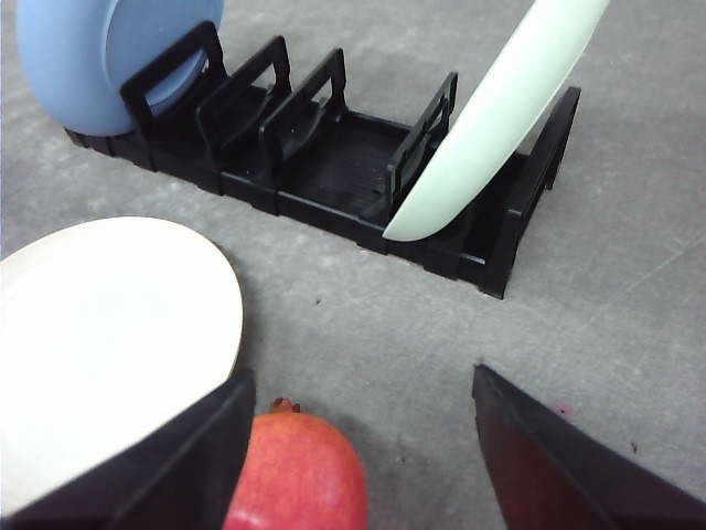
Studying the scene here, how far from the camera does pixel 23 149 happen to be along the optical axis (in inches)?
17.74

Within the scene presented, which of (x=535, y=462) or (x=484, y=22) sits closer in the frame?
(x=535, y=462)

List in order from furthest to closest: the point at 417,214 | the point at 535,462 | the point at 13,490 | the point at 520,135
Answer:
the point at 13,490
the point at 417,214
the point at 520,135
the point at 535,462

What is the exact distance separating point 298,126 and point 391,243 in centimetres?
13.5

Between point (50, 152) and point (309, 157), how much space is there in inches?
9.39

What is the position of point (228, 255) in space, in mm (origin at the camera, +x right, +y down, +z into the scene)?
(-96, -6, 360)

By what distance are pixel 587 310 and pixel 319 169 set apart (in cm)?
22.0

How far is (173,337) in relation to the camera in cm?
32.1

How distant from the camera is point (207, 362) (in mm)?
296

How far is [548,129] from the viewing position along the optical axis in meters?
0.297

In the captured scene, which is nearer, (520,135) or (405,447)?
(520,135)

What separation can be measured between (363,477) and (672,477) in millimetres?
155

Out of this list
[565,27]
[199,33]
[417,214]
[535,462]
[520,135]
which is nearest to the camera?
[535,462]

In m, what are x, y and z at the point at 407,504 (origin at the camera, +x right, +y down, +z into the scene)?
(0.023, 0.120, 0.251)

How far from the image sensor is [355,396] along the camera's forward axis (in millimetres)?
287

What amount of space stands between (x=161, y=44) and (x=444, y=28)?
0.284 metres

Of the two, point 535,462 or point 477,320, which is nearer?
point 535,462

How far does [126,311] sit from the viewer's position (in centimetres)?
33.5

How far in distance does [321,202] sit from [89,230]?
16.4 centimetres

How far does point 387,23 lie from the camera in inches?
20.98

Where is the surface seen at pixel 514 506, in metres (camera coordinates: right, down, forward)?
(0.030, 0.048, 0.099)

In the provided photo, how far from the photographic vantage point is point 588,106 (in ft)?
1.387

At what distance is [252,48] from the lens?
20.71 inches
